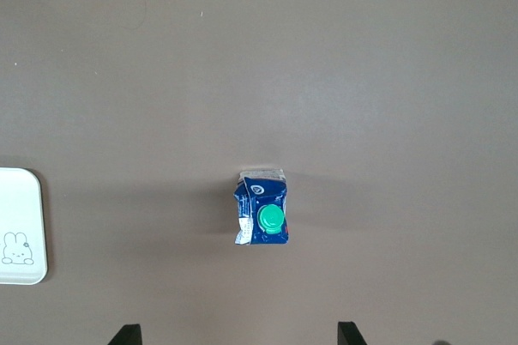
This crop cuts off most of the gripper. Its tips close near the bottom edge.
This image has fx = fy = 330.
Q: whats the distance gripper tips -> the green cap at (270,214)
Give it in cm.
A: Around 24.0 cm to the green cap at (270,214).
